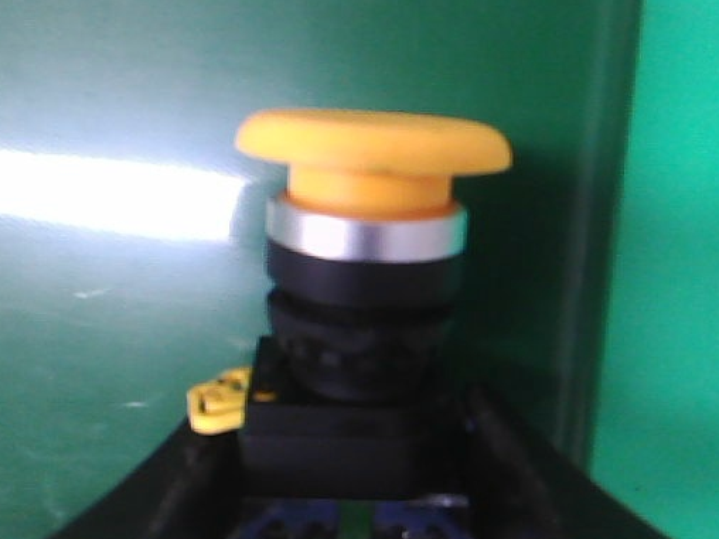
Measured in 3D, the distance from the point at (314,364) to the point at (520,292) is 0.06 metres.
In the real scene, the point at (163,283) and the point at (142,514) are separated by 0.06 metres, point to point.
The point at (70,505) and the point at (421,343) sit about 0.08 metres from each other.
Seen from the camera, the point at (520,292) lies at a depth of 0.14 metres.
